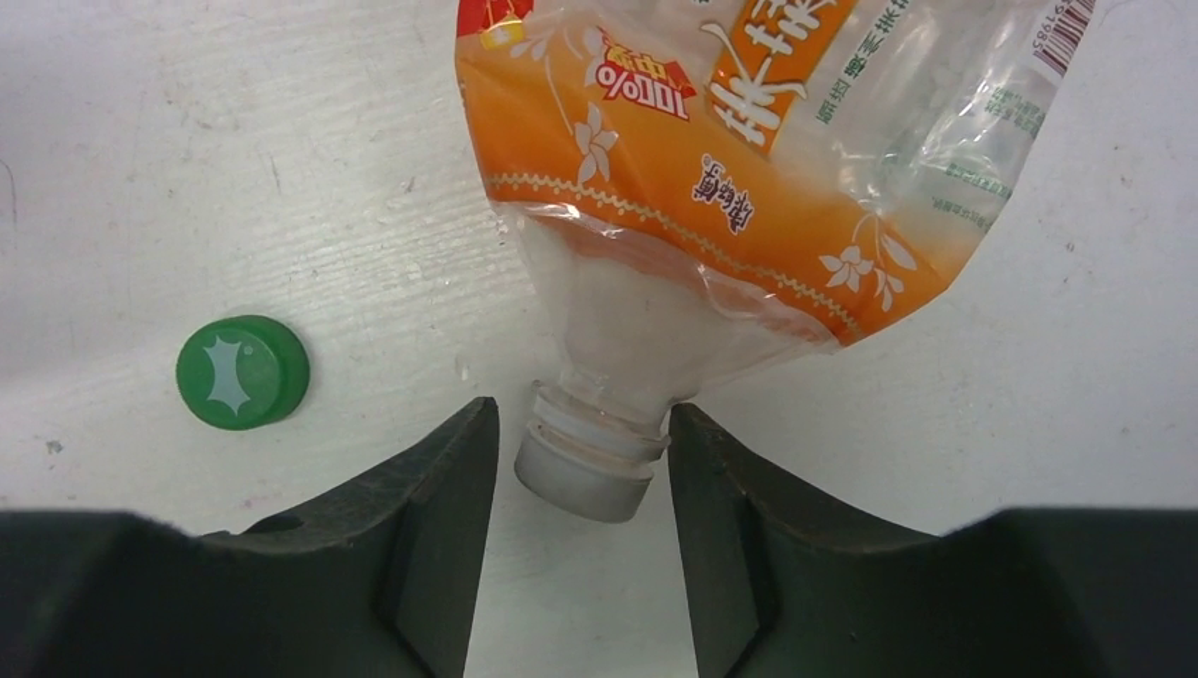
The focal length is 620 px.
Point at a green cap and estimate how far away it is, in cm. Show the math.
Position in the image: (243, 359)
Endpoints: (242, 317), (242, 430)
Apparent span = 430 - 317 = 113 px
Real span ≈ 2.9 cm
Distance = focal length · real span / apparent span = 620 · 2.9 / 113 = 15.9 cm
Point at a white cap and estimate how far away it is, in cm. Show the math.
Position in the image: (584, 458)
Endpoints: (524, 437), (647, 487)
Apparent span = √((647 - 524)² + (487 - 437)²) = 133 px
Real span ≈ 3.0 cm
Distance = focal length · real span / apparent span = 620 · 3.0 / 133 = 14.0 cm
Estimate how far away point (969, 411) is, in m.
0.180
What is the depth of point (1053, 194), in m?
0.177
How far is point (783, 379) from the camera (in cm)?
17.6
